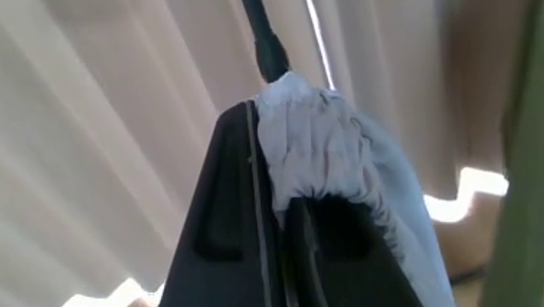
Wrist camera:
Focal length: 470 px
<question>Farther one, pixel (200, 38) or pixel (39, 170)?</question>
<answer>pixel (39, 170)</answer>
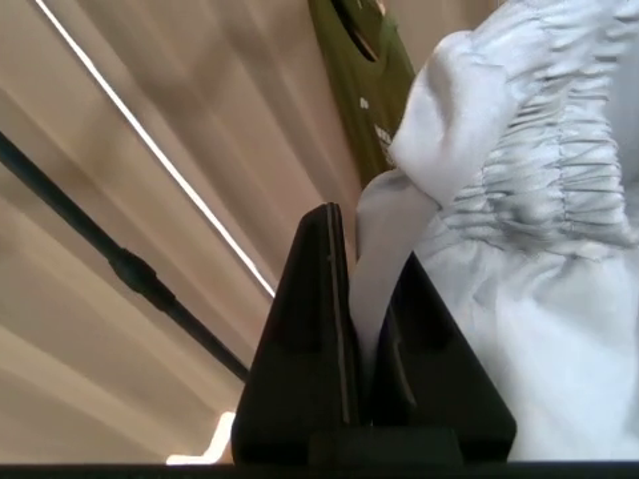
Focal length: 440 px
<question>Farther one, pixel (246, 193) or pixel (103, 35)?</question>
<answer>pixel (246, 193)</answer>
